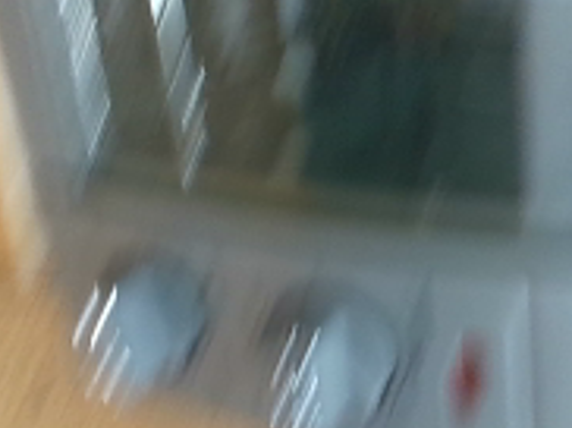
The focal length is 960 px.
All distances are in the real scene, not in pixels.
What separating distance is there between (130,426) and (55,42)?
24.1 cm

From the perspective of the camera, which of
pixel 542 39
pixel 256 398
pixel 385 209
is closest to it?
pixel 542 39

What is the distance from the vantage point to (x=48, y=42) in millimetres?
281

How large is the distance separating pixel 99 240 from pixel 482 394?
12.2cm

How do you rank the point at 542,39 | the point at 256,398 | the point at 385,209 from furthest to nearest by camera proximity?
1. the point at 256,398
2. the point at 385,209
3. the point at 542,39

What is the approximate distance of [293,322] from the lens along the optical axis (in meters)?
0.26

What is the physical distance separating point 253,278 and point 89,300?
2.69 inches

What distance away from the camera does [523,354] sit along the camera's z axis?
0.24m

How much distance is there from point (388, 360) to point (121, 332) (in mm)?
79

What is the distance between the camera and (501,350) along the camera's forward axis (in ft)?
0.78

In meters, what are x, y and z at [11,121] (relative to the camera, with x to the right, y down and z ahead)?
(-0.083, -0.028, 0.294)

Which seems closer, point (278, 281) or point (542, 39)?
point (542, 39)

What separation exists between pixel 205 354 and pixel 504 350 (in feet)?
0.30

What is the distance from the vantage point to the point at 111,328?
27.8cm

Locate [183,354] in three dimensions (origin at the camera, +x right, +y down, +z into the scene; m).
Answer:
(-0.030, 0.041, 0.289)

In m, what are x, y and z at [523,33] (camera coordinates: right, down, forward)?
(0.052, -0.040, 0.209)

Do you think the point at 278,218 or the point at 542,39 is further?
the point at 278,218

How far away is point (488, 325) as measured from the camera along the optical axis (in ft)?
0.78

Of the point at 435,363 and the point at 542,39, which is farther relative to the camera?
the point at 435,363

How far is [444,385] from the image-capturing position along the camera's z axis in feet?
0.82

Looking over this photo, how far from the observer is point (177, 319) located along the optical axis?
0.28 m

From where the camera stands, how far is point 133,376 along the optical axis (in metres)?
0.29

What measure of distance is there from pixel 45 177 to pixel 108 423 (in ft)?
0.63
